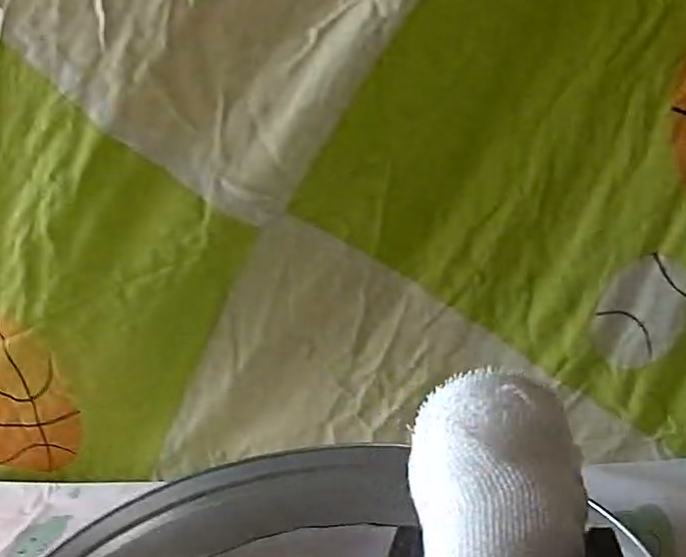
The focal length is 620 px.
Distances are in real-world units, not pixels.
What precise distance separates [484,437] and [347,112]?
0.828ft

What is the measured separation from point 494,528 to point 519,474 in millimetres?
13

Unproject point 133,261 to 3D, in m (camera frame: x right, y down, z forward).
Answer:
(-0.134, -0.015, 0.376)

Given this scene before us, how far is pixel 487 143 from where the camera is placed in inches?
13.26

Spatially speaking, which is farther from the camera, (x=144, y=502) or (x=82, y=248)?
(x=82, y=248)

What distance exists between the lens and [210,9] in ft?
1.076

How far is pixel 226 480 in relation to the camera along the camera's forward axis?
30.6cm

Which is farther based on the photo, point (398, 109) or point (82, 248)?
point (82, 248)

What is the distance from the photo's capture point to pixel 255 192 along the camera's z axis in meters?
0.353

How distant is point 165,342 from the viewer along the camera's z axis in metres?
0.399

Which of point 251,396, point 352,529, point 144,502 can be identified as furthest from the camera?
point 251,396

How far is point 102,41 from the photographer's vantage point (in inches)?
13.46

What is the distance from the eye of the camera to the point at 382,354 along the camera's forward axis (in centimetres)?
38.4

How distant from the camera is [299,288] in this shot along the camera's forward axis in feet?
1.241

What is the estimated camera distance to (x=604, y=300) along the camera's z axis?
0.337m

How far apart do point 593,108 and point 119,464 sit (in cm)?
41.7

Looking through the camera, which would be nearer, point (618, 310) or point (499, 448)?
point (499, 448)

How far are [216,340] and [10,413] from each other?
200 millimetres

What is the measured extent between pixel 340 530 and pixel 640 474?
18.7 centimetres

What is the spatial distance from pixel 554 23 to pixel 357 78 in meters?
0.112

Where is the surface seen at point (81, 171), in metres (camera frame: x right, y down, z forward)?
(-0.168, -0.072, 0.361)

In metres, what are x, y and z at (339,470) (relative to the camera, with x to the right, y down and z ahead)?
(-0.004, 0.097, 0.304)

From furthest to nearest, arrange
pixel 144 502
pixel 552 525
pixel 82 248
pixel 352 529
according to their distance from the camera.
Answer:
pixel 82 248, pixel 352 529, pixel 144 502, pixel 552 525
